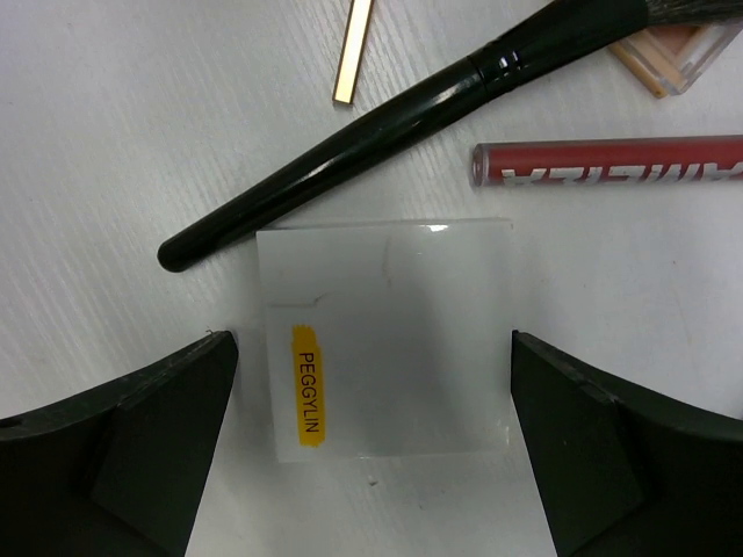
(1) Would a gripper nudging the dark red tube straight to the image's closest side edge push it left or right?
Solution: right
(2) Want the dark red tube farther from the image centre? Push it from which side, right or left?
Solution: left
